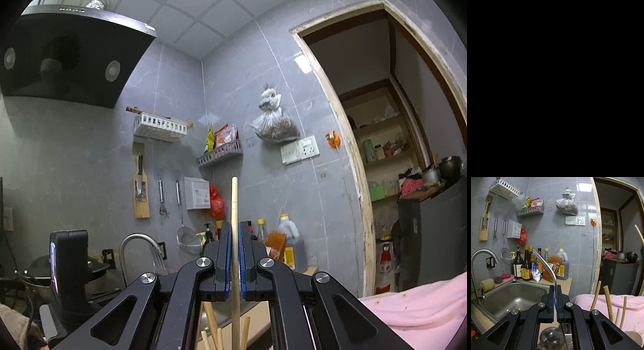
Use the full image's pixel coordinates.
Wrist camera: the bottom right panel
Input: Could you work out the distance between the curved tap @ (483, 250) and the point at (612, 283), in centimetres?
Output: 138.8cm.
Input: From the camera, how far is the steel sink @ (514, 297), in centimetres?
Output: 55.8cm.
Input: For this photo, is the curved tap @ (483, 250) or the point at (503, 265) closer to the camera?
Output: The curved tap @ (483, 250).
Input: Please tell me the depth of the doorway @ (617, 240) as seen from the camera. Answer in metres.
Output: 1.595m.
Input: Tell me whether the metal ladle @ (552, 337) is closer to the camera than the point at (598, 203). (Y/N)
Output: Y.
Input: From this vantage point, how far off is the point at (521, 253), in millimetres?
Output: 683mm.
